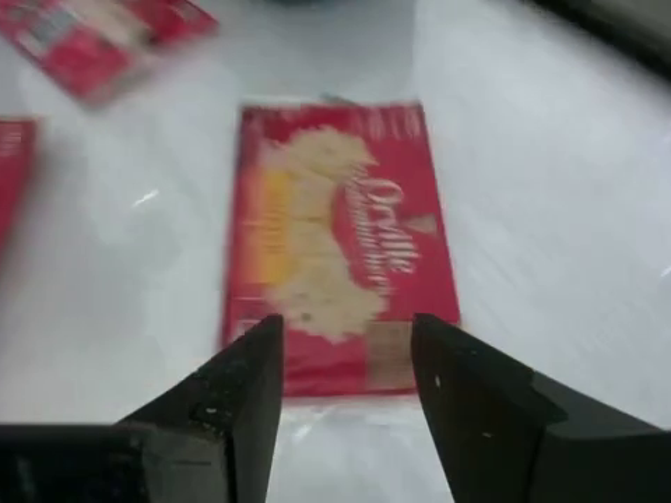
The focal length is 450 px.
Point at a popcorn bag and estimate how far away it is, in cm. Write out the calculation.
Location: (338, 256)
Edges: (231, 250), (448, 250)
Apparent span = 448 - 231 = 217 px
True span ≈ 9.8 cm
Distance from the camera = focal length × true span / apparent span = 450 × 9.8 / 217 = 20.3 cm
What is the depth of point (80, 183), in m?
0.237
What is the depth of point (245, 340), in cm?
8.9
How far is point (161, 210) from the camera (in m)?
0.229
